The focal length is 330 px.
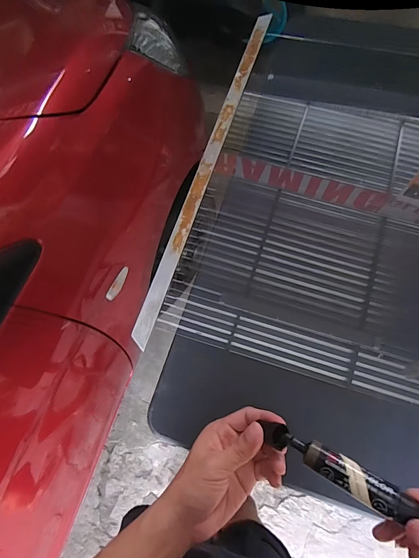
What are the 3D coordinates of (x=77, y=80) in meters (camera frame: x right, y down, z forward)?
(-0.278, -0.419, 0.703)

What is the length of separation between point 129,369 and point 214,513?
0.78m

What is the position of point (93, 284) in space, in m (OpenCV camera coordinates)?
(-0.271, 0.014, 0.780)

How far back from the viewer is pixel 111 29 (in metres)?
1.02

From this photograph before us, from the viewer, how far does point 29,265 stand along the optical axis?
1.781 feet

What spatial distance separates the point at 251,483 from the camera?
1.129 feet

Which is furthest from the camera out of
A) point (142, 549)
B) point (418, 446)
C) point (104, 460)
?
point (104, 460)

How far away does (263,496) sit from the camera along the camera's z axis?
3.944ft

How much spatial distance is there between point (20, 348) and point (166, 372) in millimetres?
290

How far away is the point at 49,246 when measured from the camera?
2.202ft

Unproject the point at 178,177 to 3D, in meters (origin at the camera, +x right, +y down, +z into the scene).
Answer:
(-0.100, -0.324, 1.065)

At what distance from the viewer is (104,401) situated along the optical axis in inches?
40.08

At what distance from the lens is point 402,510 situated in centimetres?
24.9

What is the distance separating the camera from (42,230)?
2.135 feet

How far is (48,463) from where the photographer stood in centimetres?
81.9

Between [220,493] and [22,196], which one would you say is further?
[22,196]

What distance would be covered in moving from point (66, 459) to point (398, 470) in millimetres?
815

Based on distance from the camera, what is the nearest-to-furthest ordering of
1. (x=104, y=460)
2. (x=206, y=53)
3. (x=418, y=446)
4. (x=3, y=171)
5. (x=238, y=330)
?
(x=3, y=171) → (x=418, y=446) → (x=104, y=460) → (x=206, y=53) → (x=238, y=330)

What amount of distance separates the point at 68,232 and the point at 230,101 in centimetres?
54.4

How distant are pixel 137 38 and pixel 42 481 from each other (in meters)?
1.09

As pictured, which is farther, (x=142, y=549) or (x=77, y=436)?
(x=77, y=436)

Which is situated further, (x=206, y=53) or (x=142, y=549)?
(x=206, y=53)

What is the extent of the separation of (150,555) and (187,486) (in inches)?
2.64
